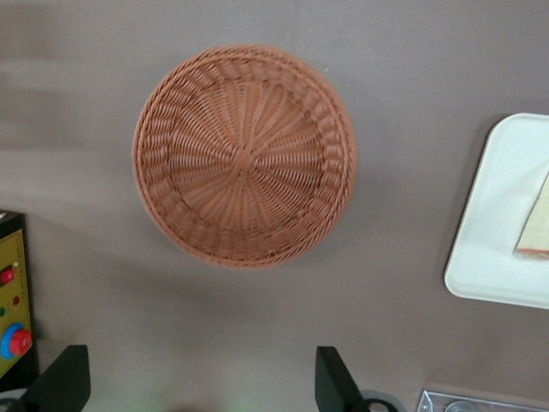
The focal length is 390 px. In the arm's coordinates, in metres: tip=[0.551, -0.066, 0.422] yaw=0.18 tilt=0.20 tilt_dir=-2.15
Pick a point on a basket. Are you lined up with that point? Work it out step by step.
Basket: at (243, 156)
Going straight down, the gripper lands at: (261, 178)
Error right in the picture ≈ -0.026 m
Error up in the picture ≈ 0.031 m
Picture right, in the arm's axes = (cos(yaw), sin(yaw)) = (cos(0.18), sin(0.18)) = (0.984, 0.179)
Picture up, in the arm's axes = (-sin(yaw), cos(yaw)) = (-0.179, 0.984)
Move = error right × picture right + error up × picture up = -0.026 × (0.984, 0.179) + 0.031 × (-0.179, 0.984) = (-0.031, 0.026) m
New position = tip + move = (0.551, -0.066) + (-0.031, 0.026) = (0.520, -0.040) m
Distance to move = √((-0.031)² + 0.026²) = 0.040 m
Lined up (within 0.02 m)? 0.040 ≥ 0.02, so no
